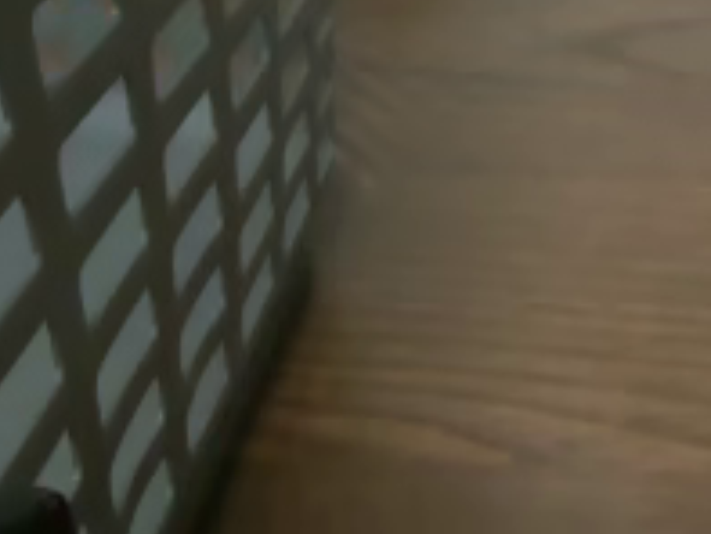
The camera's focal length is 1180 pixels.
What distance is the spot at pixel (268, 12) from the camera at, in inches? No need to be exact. 11 in or so.
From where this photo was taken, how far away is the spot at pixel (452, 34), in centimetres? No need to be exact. It's roughly 54 cm from the lens.
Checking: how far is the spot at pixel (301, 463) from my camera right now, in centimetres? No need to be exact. Roughly 34 cm.
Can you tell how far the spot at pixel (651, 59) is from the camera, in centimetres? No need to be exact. Its depth is about 50 cm.
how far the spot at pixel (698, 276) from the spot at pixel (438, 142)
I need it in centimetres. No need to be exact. Just about 13 cm.
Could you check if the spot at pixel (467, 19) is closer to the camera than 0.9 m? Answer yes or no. yes
